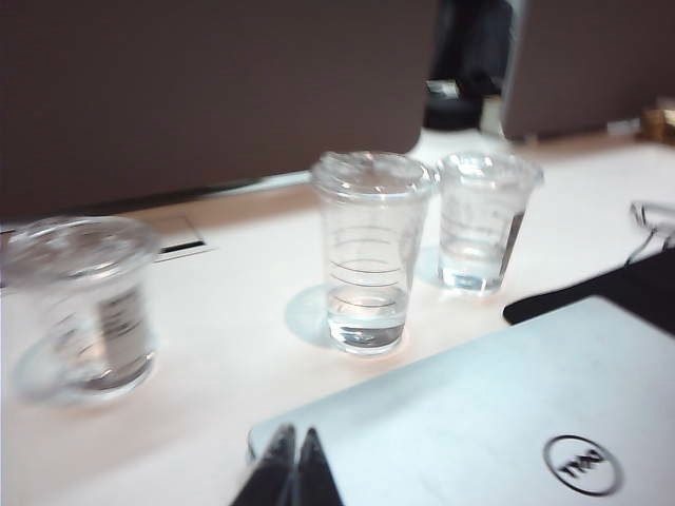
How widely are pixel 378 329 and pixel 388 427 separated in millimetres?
101

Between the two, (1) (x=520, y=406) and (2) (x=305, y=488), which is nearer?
(2) (x=305, y=488)

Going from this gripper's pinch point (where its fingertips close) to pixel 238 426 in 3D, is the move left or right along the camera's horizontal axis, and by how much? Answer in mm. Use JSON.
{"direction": "left", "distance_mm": 65}

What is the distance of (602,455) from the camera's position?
0.930 ft

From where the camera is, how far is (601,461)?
28.1 centimetres

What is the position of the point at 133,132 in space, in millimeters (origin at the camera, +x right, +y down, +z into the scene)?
(-264, -151, 597)

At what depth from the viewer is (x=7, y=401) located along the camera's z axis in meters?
0.347

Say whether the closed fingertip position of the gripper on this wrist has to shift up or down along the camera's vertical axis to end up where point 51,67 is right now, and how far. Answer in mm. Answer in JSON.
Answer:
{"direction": "up", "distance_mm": 241}

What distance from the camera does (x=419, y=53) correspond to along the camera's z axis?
2.441 feet

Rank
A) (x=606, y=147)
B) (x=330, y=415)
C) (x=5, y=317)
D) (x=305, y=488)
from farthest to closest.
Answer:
(x=606, y=147) → (x=5, y=317) → (x=330, y=415) → (x=305, y=488)

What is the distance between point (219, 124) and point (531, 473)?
1.810ft

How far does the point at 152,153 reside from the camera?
0.621 m

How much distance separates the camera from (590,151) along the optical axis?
992mm

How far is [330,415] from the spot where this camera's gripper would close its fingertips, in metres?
0.224

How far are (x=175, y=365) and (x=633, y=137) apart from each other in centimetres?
112.5

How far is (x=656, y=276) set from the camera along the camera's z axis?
0.511 m

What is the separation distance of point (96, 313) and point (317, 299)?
210mm

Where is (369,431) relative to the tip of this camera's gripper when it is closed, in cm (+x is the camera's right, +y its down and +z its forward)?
(2.4, 7.3, 20.4)

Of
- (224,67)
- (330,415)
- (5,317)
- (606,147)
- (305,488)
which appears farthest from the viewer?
(606,147)

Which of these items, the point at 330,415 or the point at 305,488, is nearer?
the point at 305,488

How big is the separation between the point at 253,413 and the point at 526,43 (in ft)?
2.657

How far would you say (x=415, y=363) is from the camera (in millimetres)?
355

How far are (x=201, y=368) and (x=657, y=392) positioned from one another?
333 mm

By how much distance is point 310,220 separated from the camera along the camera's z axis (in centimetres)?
64.8

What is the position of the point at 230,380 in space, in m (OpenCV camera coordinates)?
(-0.089, 0.097, 0.370)

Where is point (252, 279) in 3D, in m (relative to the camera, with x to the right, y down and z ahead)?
(-0.099, 0.027, 0.506)

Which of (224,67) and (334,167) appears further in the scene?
(224,67)
